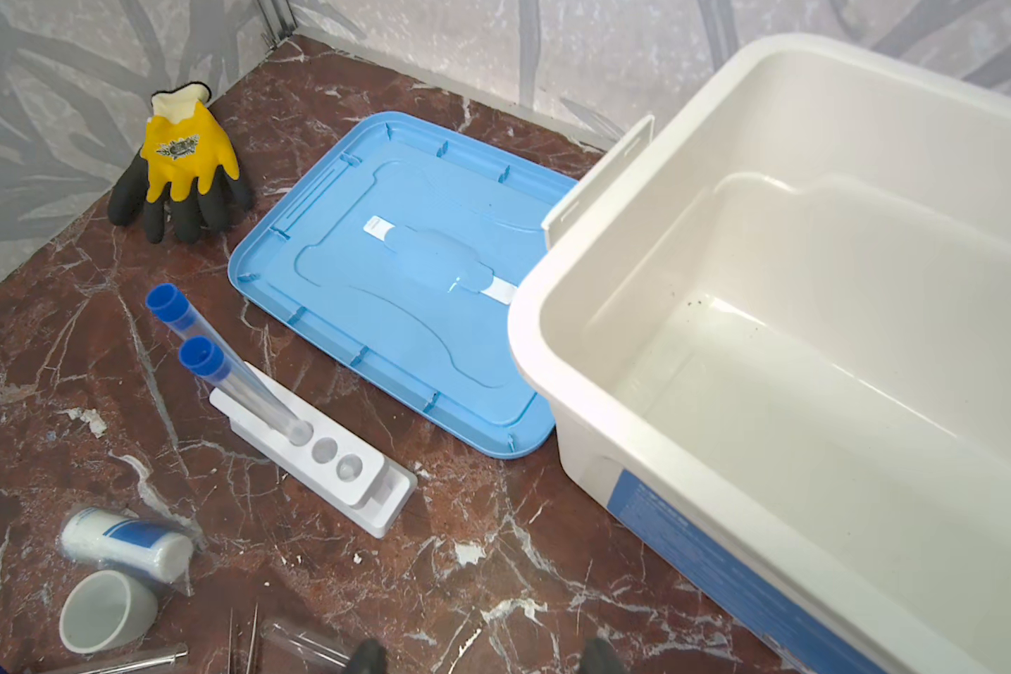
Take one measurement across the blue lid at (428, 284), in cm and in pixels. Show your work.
Physical span ≈ 25.1 cm
Edge pixels: (368, 379), (511, 154)
Apparent span = √((511 − 368)² + (379 − 154)²) = 267 px
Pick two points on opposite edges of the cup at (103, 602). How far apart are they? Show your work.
Physical span ≈ 4.7 cm
Edge pixels: (95, 573), (117, 646)
Apparent span = √((117 − 95)² + (646 − 573)²) = 76 px
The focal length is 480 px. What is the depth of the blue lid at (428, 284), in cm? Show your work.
Distance from the camera = focal length × physical span ÷ apparent span = 480 × 25.1 ÷ 267 = 45.1 cm
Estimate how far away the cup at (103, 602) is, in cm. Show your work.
Distance from the camera = focal length × physical span ÷ apparent span = 480 × 4.7 ÷ 76 = 29.7 cm
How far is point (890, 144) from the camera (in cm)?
24.5
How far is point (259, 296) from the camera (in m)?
0.43
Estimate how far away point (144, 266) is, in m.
0.47
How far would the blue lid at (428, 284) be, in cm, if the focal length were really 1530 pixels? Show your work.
Distance from the camera = focal length × physical span ÷ apparent span = 1530 × 25.1 ÷ 267 = 143.8 cm
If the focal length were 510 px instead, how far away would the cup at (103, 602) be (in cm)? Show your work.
Distance from the camera = focal length × physical span ÷ apparent span = 510 × 4.7 ÷ 76 = 31.5 cm
